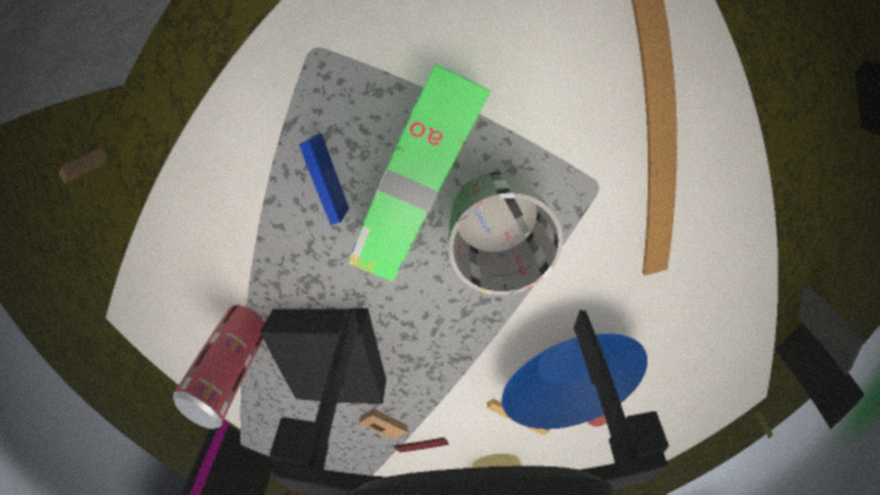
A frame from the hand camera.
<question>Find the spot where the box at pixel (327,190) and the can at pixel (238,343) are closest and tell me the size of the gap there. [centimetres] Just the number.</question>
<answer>16.3</answer>
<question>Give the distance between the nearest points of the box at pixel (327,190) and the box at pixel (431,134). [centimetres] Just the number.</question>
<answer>1.7</answer>
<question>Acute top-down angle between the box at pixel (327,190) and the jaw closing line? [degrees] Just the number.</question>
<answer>76</answer>
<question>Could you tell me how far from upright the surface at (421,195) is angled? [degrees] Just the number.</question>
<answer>90</answer>
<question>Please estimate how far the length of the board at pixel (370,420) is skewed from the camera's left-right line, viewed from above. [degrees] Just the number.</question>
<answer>44</answer>
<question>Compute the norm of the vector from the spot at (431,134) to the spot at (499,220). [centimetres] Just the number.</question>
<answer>11.1</answer>
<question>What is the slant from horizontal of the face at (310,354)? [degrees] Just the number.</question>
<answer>0</answer>
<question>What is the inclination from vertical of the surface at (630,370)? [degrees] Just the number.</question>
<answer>48</answer>
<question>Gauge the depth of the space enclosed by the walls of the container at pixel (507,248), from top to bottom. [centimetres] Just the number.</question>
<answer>5.3</answer>
